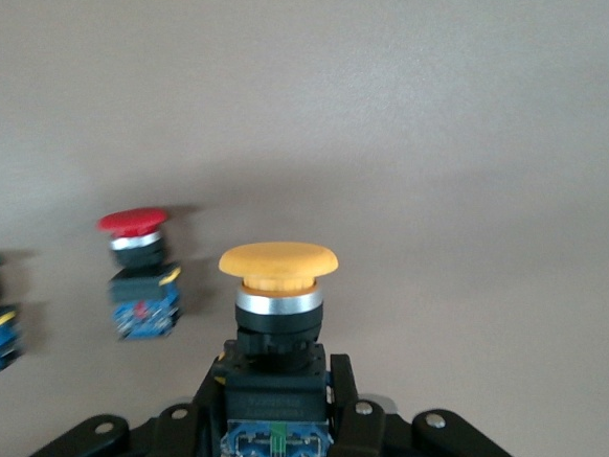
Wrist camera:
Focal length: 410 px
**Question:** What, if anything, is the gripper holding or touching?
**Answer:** A yellow-capped push-button switch

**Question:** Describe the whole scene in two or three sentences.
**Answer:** Black gripper fingers reach in from the bottom of the view on either side of a yellow-capped push-button switch with a silver collar and a dark and blue body. To the left, a similar switch with a red cap lies on a plain grey surface, and part of another dark and blue object is cut off at the left edge. The rest of the surface is empty.

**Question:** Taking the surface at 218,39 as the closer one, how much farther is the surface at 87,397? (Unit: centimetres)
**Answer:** 5.3 cm.

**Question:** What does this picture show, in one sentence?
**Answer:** A robot gripper's black fingers are around a push-button switch with a yellow mushroom-shaped cap, with a similar red-capped switch nearby on a plain grey surface.

